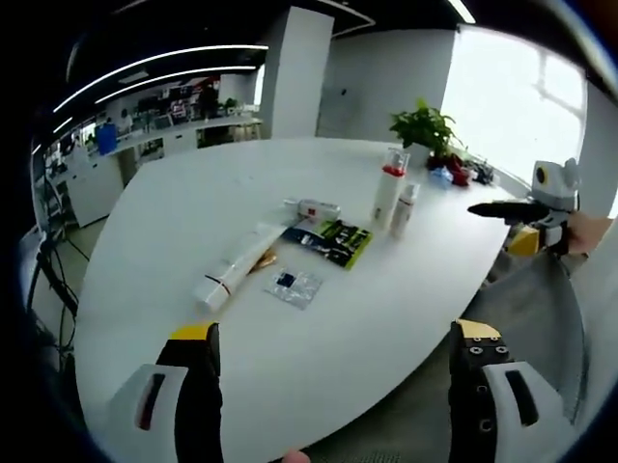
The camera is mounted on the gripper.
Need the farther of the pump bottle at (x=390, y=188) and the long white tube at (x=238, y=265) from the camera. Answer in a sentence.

Of the pump bottle at (x=390, y=188) and the long white tube at (x=238, y=265), the camera is farther from the pump bottle.

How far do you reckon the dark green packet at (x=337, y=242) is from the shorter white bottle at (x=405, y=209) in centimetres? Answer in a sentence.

The Euclidean distance from the dark green packet at (x=337, y=242) to the shorter white bottle at (x=405, y=209) measures 13.9 centimeters.

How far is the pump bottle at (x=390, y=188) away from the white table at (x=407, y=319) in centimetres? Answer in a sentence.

Between the pump bottle at (x=390, y=188) and the white table at (x=407, y=319), the distance is 23.9 centimeters.

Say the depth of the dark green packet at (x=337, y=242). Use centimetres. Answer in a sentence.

The dark green packet at (x=337, y=242) is at a depth of 35.9 centimeters.

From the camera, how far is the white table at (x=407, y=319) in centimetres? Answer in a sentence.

In camera coordinates, the white table at (x=407, y=319) has a depth of 25.1 centimeters.

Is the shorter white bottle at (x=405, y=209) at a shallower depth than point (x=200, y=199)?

Yes.

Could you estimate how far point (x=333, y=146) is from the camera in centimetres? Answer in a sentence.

In this image, the depth of point (x=333, y=146) is roughly 106.4 centimeters.

